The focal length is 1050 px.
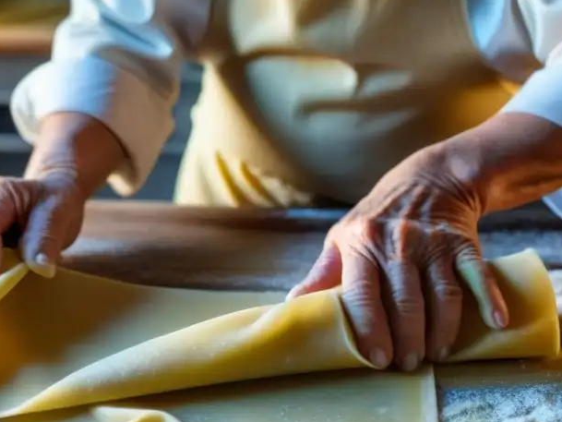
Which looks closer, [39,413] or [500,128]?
[39,413]

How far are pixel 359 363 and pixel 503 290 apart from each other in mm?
163

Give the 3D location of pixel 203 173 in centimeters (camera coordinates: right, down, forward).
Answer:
(-11, -6, 154)

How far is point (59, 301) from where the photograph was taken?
960 mm

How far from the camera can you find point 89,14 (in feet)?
4.13

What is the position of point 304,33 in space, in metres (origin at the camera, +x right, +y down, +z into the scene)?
(0.03, -0.21, 1.24)

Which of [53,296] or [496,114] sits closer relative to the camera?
[53,296]

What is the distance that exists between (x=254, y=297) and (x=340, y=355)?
166mm

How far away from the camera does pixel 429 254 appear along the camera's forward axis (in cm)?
94

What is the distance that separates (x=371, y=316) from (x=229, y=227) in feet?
1.15

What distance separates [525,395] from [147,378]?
30cm

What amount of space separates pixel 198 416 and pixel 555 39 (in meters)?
0.62

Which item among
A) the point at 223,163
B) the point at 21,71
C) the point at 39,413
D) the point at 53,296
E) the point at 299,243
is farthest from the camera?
the point at 21,71

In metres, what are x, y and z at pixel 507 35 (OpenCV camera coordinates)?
(0.25, -0.20, 1.20)

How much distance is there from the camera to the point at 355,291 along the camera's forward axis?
2.92ft

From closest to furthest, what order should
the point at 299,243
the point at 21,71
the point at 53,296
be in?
the point at 53,296 < the point at 299,243 < the point at 21,71

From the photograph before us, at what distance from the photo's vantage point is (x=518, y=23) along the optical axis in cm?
120

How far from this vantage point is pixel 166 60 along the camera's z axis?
1269 millimetres

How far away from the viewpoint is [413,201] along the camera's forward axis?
101 centimetres

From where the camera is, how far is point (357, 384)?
2.80 ft

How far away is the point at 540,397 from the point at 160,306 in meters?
0.35

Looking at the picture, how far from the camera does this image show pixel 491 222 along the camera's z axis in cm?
122

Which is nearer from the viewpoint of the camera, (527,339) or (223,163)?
(527,339)
